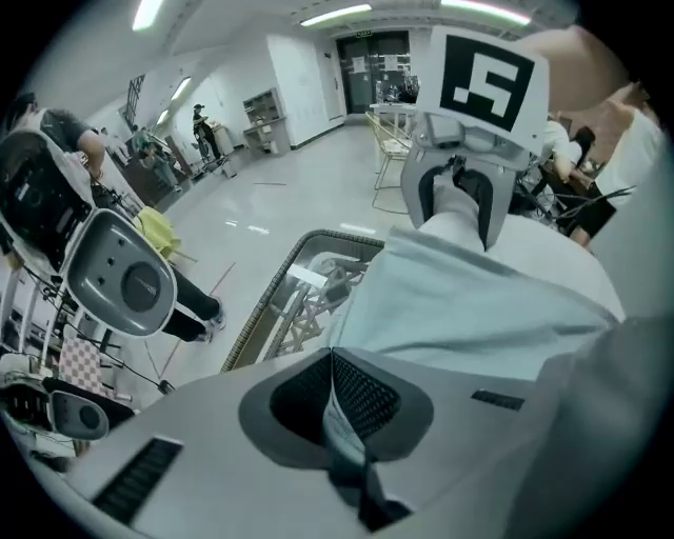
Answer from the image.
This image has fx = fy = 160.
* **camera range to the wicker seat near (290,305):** 9.4 inches
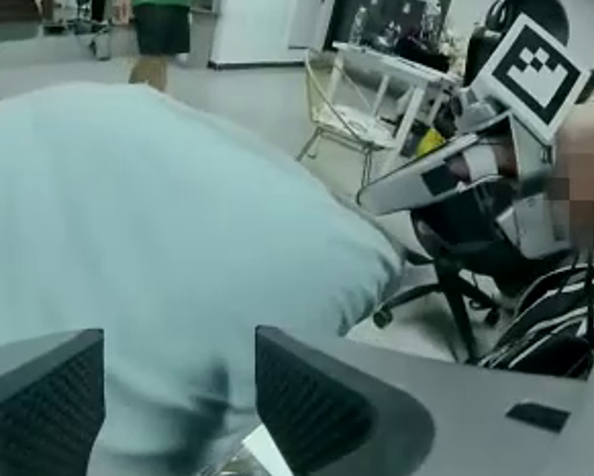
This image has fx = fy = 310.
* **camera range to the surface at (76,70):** 88.2 inches
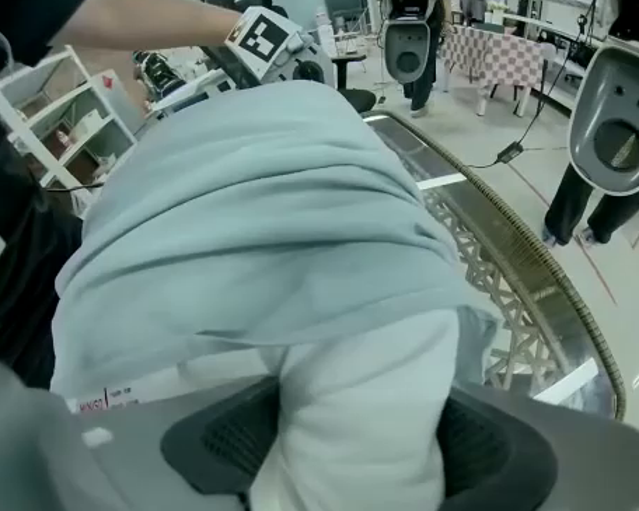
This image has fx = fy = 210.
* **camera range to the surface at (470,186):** 9.5 inches
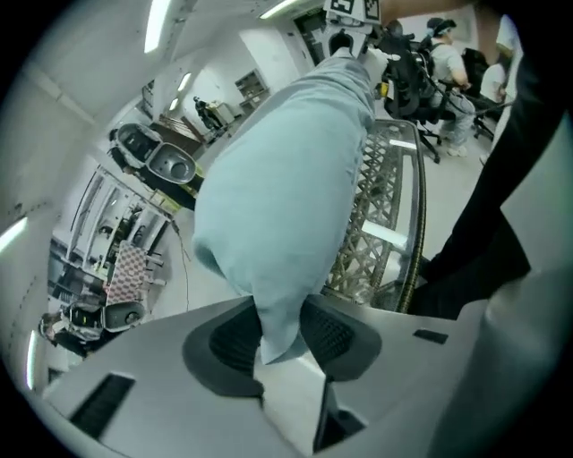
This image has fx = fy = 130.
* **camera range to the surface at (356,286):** 7.4 inches
